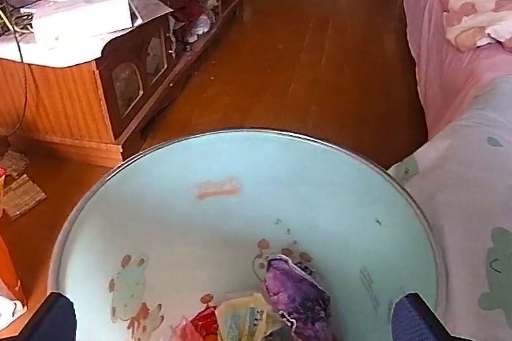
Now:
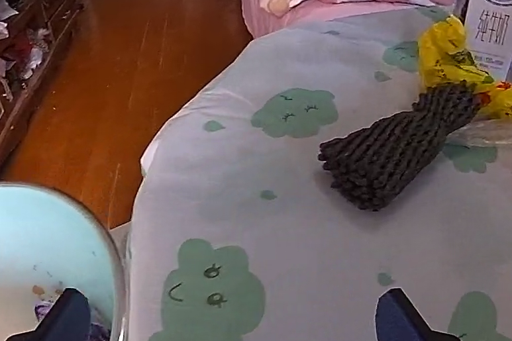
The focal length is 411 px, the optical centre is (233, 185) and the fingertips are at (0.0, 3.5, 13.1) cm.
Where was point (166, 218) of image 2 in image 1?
[477, 206]
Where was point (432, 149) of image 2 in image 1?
out of view
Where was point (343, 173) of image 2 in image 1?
out of view
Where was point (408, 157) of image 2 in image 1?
out of view
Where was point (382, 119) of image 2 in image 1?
out of view
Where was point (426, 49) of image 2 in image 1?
out of view
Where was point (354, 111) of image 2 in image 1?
out of view
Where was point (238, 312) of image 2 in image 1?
out of view
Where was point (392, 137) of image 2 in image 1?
out of view
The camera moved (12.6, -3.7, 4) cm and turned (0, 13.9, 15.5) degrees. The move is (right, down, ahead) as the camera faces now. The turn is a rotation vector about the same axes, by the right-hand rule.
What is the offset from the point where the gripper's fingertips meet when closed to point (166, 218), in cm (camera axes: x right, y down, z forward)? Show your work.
In image 1: (477, 206)
Lens distortion: too large to triangulate
Estimated depth ≈ 21.1 cm
Right of the camera = (x − centre x) × depth ÷ focal length = (166 − 233) × 21.1 ÷ 411 = -3.4 cm
Down from the camera = (y − centre y) × depth ÷ focal length = (218 − 185) × 21.1 ÷ 411 = 1.7 cm
Offset = (right, down, depth) − fingertips = (-3.4, 1.7, 21.1) − (0.0, 3.5, 13.1) = (-3.4, -1.8, 8.0) cm
Between the fingers? no
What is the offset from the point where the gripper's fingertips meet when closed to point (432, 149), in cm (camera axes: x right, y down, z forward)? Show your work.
In image 1: out of view, so can't triangulate
Estimated depth ≈ 21.4 cm
Right of the camera ≈ 11.4 cm
Down from the camera ≈ -2.1 cm
Offset = (right, down, depth) − fingertips = (11.4, -2.1, 21.4) − (0.0, 3.5, 13.1) = (11.4, -5.6, 8.3) cm
Between the fingers? no
